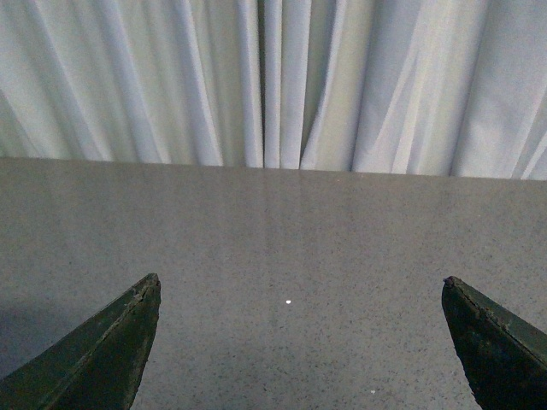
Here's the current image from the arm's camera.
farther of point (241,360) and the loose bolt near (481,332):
no loose bolt in view
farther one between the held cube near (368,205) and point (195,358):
held cube not visible
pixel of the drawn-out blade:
not in the image
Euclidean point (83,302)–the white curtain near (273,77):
0.446 m
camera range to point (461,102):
0.584 m
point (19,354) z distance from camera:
0.353 m
